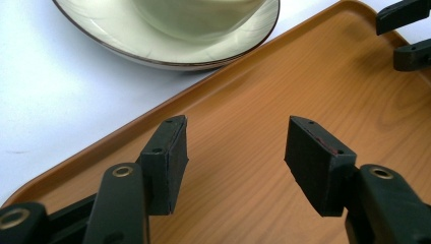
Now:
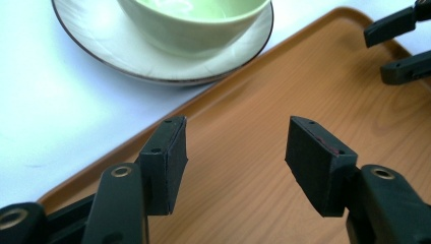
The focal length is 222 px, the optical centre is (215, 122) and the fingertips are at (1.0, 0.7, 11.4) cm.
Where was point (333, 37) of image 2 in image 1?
[339, 28]
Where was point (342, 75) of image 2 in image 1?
[347, 68]
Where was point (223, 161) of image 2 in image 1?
[223, 153]
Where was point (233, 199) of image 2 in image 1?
[234, 194]
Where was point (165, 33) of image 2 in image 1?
[166, 11]
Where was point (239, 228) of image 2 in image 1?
[240, 224]
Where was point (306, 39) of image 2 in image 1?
[312, 30]
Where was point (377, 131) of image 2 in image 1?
[381, 127]
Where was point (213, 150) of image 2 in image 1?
[214, 141]
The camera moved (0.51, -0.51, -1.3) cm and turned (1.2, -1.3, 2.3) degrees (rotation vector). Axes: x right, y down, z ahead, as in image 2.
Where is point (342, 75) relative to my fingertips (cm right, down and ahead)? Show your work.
Same point in image 1: (347, 68)
Lens distortion: small
Corrected for the turn = (347, 68) rotated by (-1.2, 1.3, -2.3) degrees = (351, 67)
Shift in x = 351 - 342 = 9 px, too small to triangulate
Estimated depth ≈ 27.0 cm
Right of the camera ≈ 15.6 cm
Down from the camera ≈ -5.7 cm
Offset = (right, down, depth) - fingertips = (15.6, -5.7, 27.0) - (1.0, 0.7, 11.4) = (14.6, -6.4, 15.6) cm
Between the fingers? no
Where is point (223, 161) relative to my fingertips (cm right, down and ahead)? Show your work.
Same point in image 1: (223, 153)
Lens distortion: small
Corrected for the turn = (223, 153) rotated by (-1.2, 1.3, -2.3) degrees = (229, 157)
Shift in x = 229 - 223 = 6 px, too small to triangulate
Estimated depth ≈ 20.5 cm
Right of the camera = (x - centre x) × depth / focal length = (223 - 215) × 20.5 / 222 = 0.7 cm
Down from the camera = (y - centre y) × depth / focal length = (161 - 122) × 20.5 / 222 = 3.6 cm
Offset = (right, down, depth) - fingertips = (0.7, 3.6, 20.5) - (1.0, 0.7, 11.4) = (-0.3, 2.9, 9.1) cm
Between the fingers? no
